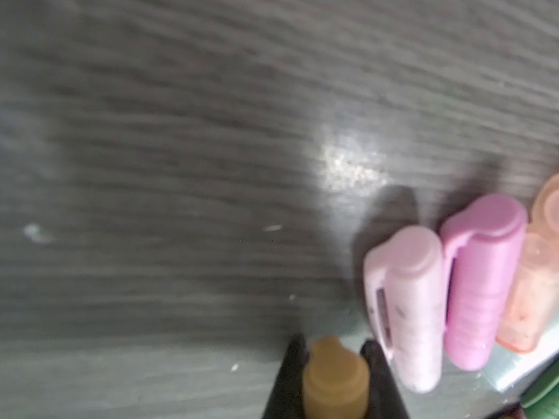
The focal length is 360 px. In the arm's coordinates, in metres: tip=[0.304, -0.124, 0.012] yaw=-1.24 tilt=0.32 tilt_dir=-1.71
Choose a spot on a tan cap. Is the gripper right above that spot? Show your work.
Tan cap: at (335, 388)
Where the gripper would land: (321, 345)
Offset right in the picture ≈ -0.003 m
Offset up in the picture ≈ 0.020 m (measured parallel to the ground, though from here the point appears below the landing spot)
Picture right, in the arm's axes = (cos(yaw), sin(yaw)) = (cos(-1.24), sin(-1.24)) = (0.325, -0.946)
Picture up, in the arm's axes = (-sin(yaw), cos(yaw)) = (0.946, 0.325)
Move = offset right × picture right + offset up × picture up = -0.003 × (0.325, -0.946) + 0.020 × (0.946, 0.325) = (0.018, 0.009) m
Goal = tip + move = (0.304, -0.124) + (0.018, 0.009) = (0.322, -0.115) m
Length of the move = √(0.018² + 0.009²) = 0.02012 m
Lined up (within 0.02 m)? 0.02012 ≥ 0.02, so no
